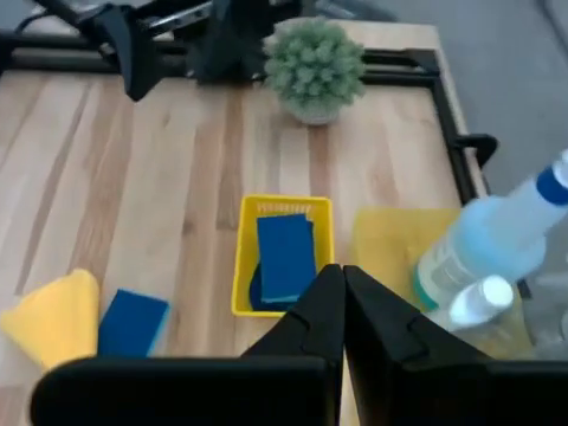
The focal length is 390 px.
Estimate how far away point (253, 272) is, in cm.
47.8
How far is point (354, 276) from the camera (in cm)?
9.6
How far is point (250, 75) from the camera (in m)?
0.655
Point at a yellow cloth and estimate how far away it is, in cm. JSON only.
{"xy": [50, 324], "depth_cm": 42.5}
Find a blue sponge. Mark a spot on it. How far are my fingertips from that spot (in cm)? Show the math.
Where the fingertips would meet: at (342, 280), depth ~ 10.9 cm
Blue sponge: at (134, 320), depth ~ 44.3 cm
Ahead = object depth - fingertip depth = 44.3 - 10.9 = 33.4 cm
Right of the fingertips ~ -20.8 cm
Down from the fingertips ~ 10.3 cm
Straight-line distance = sqrt(ahead**2 + right**2 + down**2) = sqrt(33.4**2 + (-20.8)**2 + 10.3**2) = 40.7 cm
